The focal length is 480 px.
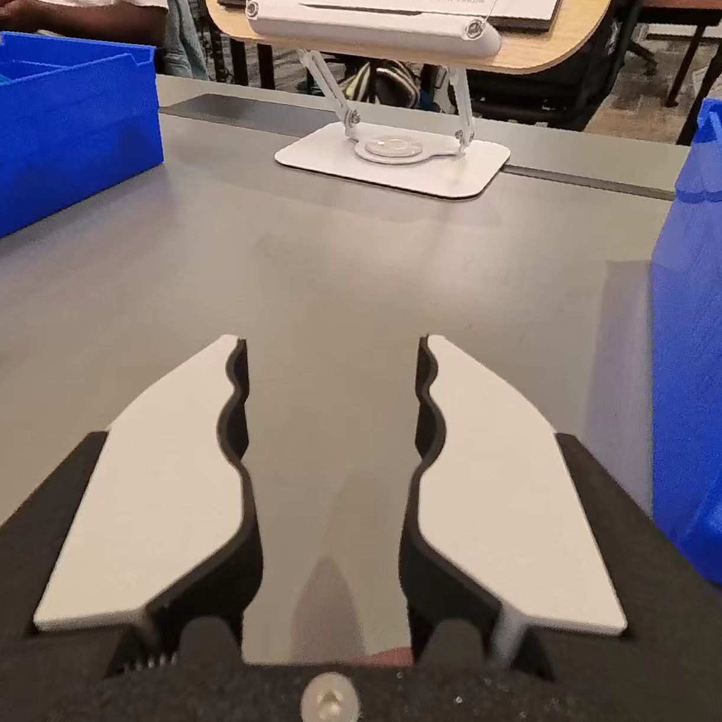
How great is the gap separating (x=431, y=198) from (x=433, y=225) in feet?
0.19

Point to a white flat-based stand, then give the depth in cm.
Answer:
(395,157), 50.8 cm

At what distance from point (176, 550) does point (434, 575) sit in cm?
3.8

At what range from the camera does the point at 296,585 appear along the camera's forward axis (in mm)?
176

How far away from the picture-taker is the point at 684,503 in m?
0.17

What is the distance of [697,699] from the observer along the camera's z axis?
0.05 meters

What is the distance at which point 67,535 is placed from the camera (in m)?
0.07

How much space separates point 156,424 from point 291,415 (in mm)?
153

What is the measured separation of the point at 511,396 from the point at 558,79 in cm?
190.8

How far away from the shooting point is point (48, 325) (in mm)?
290

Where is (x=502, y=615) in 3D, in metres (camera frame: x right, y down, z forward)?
(0.018, 0.033, 0.063)

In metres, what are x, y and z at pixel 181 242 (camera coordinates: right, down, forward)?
(-0.145, -0.093, 0.377)

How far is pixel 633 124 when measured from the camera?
122.01 inches

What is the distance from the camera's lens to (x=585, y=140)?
58.6 centimetres

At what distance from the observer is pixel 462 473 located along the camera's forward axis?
8.3 centimetres
